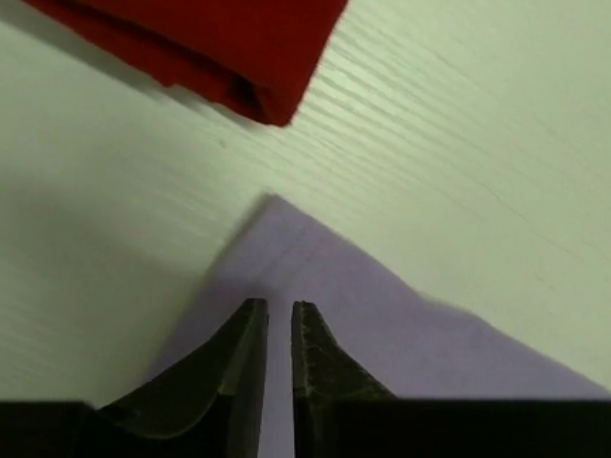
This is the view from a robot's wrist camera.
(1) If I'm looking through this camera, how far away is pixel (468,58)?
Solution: 17.1 cm
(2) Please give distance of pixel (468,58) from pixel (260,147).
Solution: 6.9 cm
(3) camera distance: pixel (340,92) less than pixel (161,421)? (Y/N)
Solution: N
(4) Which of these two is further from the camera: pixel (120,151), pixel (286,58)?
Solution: pixel (120,151)
